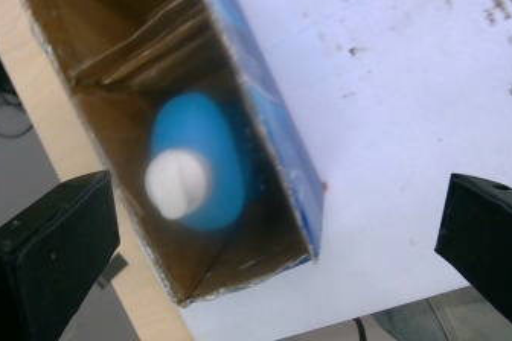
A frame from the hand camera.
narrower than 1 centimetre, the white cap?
nope
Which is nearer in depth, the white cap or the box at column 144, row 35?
the white cap
